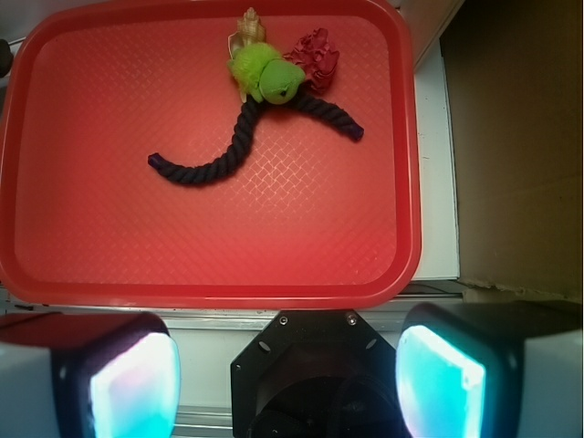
farthest of the surface at (391, 236) and the surface at (524, 198) = the surface at (391, 236)
